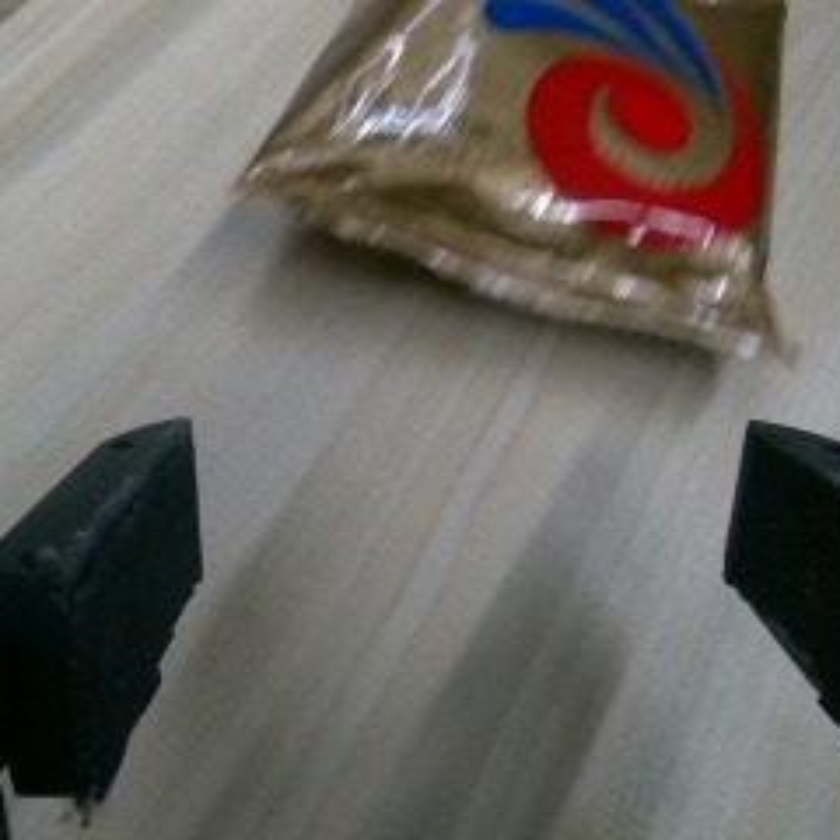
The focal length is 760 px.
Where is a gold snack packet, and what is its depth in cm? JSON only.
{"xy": [526, 141], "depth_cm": 12.8}
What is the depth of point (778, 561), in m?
0.088
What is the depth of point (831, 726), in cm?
12.3
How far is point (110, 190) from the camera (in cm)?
14.5
